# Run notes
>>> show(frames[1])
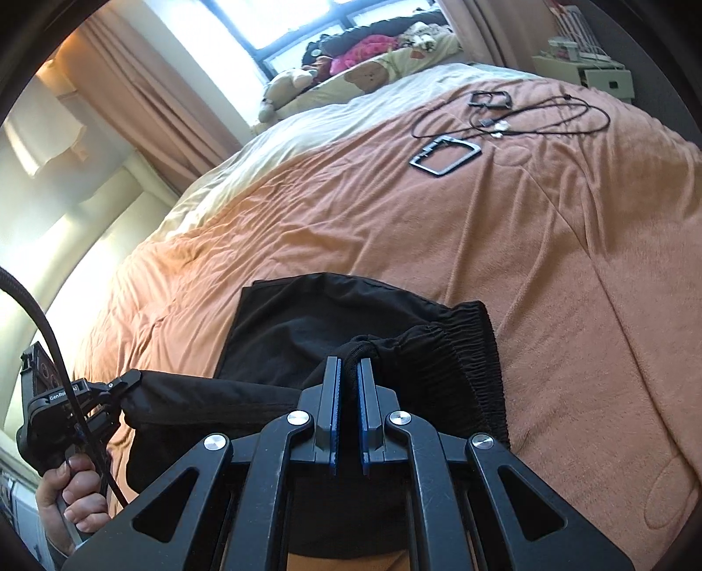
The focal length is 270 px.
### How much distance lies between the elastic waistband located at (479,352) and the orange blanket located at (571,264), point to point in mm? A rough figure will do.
approximately 110 millimeters

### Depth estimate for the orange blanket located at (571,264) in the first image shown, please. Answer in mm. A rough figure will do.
approximately 157 millimeters

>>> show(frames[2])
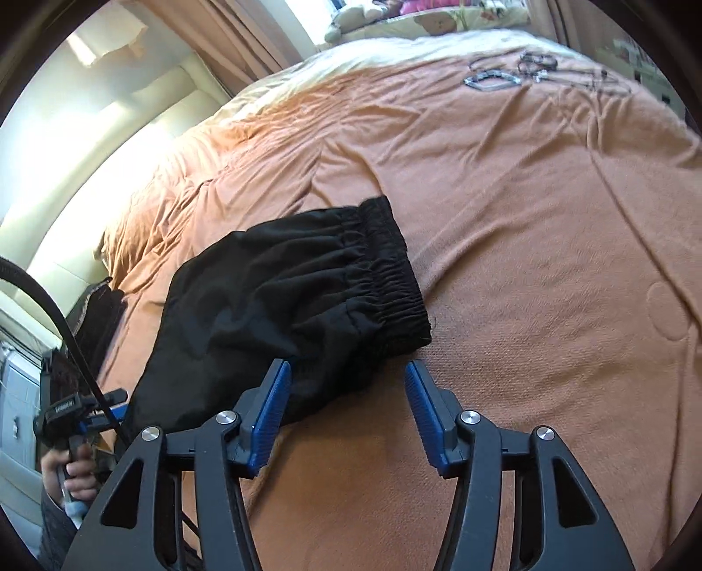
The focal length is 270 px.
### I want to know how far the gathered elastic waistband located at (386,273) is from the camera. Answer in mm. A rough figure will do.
approximately 185 millimeters

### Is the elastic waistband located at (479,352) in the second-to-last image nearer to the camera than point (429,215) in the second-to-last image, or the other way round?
the elastic waistband located at (479,352) in the second-to-last image

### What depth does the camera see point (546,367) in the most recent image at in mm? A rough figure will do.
approximately 137 millimeters

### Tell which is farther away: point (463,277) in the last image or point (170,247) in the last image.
point (170,247) in the last image

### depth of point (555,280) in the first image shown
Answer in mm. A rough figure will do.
approximately 160 millimeters

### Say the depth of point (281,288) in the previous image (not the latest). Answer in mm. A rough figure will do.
approximately 298 millimeters

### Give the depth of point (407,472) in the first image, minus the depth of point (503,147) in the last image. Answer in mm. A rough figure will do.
-192 millimeters

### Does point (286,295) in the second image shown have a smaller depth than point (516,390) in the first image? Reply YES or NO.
NO

